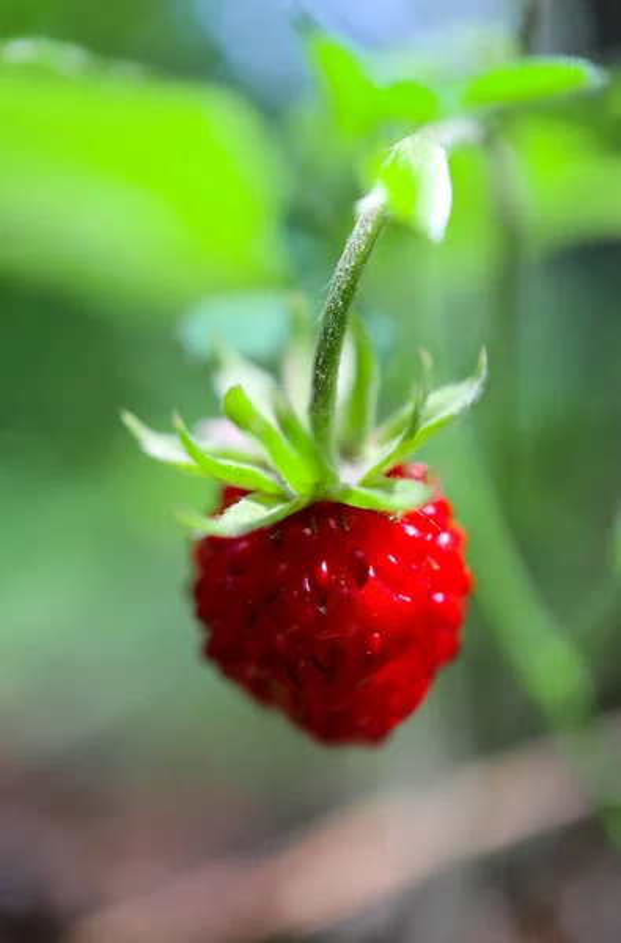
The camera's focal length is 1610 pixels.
<question>Jaw opening for the wild strawberry at (327, 530)? (in cm) Leave out the unit.</question>
<answer>1.3</answer>
<question>Width across the hairy stem at (341, 318), please. (in cm) Leave out the unit.</question>
<answer>0.1</answer>
<question>how long is the wild strawberry at (327, 530) actually, not in the image
(in cm) Leave out the unit.</question>
<answer>2.6</answer>
